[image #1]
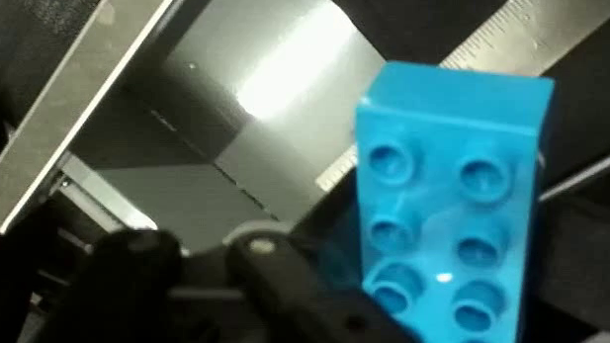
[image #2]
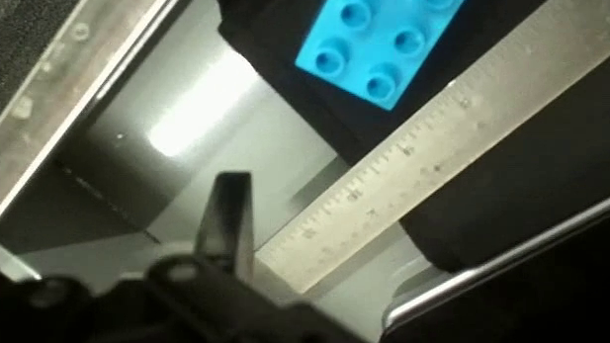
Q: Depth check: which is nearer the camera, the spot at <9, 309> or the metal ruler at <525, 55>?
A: Looks like the spot at <9, 309>.
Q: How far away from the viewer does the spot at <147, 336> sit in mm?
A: The camera is 112 mm from the spot at <147, 336>.
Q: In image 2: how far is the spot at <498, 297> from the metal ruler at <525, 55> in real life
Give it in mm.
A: About 94 mm apart.
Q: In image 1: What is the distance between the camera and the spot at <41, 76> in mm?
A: It's roughly 1425 mm from the lens.
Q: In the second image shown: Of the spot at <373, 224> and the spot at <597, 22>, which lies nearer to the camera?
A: The spot at <597, 22> sits closer.
